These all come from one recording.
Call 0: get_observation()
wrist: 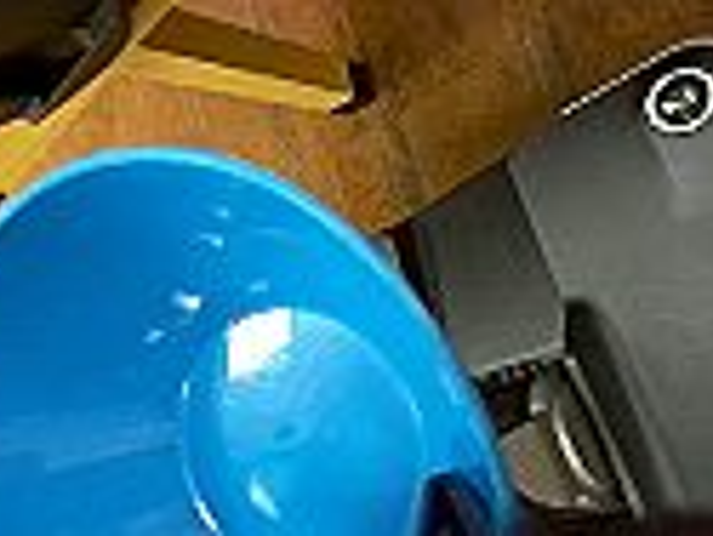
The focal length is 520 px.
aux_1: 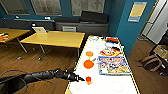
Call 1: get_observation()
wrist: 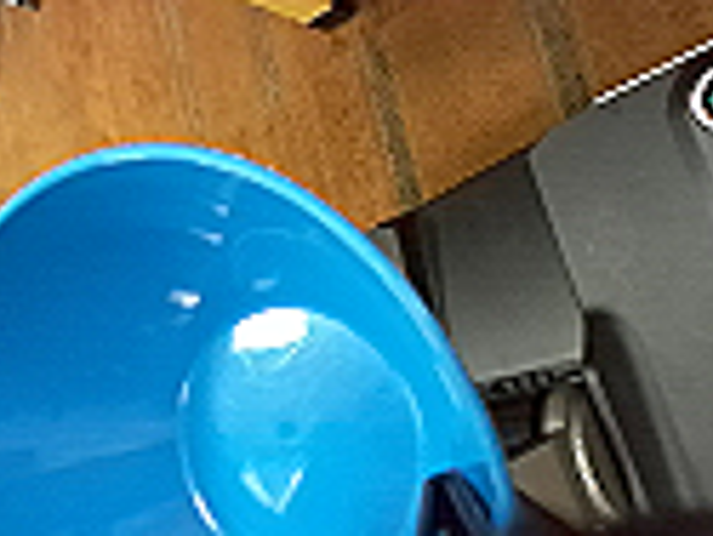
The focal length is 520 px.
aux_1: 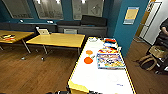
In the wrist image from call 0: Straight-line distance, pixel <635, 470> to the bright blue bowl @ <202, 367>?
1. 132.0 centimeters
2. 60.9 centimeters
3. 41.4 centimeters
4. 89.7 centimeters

3

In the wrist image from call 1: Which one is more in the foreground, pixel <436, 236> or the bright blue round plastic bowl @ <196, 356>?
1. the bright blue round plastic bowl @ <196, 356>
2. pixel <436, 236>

1

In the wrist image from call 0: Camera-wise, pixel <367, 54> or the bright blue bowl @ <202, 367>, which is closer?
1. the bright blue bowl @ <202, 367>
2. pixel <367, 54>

1

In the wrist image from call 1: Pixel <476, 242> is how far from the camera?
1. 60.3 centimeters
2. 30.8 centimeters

1

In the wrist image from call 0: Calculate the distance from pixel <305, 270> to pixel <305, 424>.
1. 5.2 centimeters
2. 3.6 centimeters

1

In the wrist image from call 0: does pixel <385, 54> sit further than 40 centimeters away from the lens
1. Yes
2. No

1

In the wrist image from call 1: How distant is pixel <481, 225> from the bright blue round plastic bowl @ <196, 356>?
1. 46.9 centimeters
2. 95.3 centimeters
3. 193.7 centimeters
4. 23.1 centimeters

1

